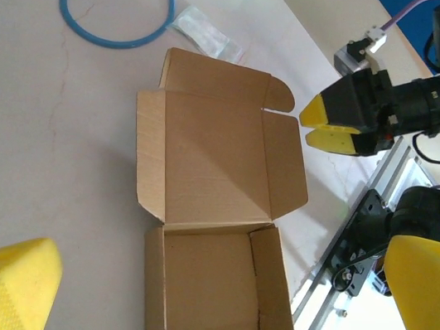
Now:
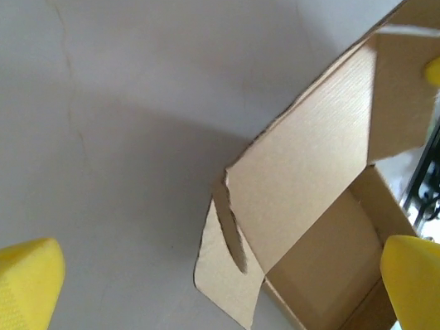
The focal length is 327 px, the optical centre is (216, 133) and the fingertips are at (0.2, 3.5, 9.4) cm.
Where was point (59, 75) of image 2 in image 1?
[53, 91]
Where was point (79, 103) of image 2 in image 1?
[61, 111]
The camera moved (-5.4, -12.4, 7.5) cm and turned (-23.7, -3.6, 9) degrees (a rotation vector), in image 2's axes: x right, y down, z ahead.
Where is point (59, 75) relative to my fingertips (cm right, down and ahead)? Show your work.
Same point in image 1: (53, 91)
Lens distortion: small
With the camera's turn undone = (53, 91) rotated by (23.7, 3.6, -9) degrees = (42, -29)
Shift in y = -29 - 75 = -104 px
Pixels from centre = -29 - 133 = -162 px
Depth = (focal length * move down - pixels from centre * move ahead) / shift = (327 * (-12.4) - (-162) * 7.5) / (-104) = (-4054.8 - (-1215)) / (-104) = -2839.8 / (-104) = 27.3 cm
Right of the camera = (x - centre x) * depth / focal length = (59 - 216) * 27.3 / 327 = -13.1 cm
Down from the camera = (y - centre y) * depth / focal length = (75 - 133) * 27.3 / 327 = -4.8 cm
From the fingertips = (right, down, depth) - fingertips = (-13.1, -4.8, 27.3) - (0.2, 3.5, 9.4) = (-13.3, -8.3, 17.9) cm
Is that point where the fingertips would close? no
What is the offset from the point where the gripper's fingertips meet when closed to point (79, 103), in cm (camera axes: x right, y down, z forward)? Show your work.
Same point in image 1: (61, 111)
Lens distortion: small
With the camera's turn undone = (61, 111) rotated by (23.7, 3.6, -9) degrees = (58, -7)
Shift in y = -7 - 103 = -110 px
Pixels from centre = -7 - 133 = -140 px
Depth = (focal length * move down - pixels from centre * move ahead) / shift = (327 * (-12.4) - (-140) * 7.5) / (-110) = (-4054.8 - (-1050)) / (-110) = -3004.8 / (-110) = 27.3 cm
Right of the camera = (x - centre x) * depth / focal length = (79 - 216) * 27.3 / 327 = -11.4 cm
Down from the camera = (y - centre y) * depth / focal length = (103 - 133) * 27.3 / 327 = -2.5 cm
From the fingertips = (right, down, depth) - fingertips = (-11.4, -2.5, 27.3) - (0.2, 3.5, 9.4) = (-11.6, -6.0, 17.9) cm
Is that point where the fingertips would close? no
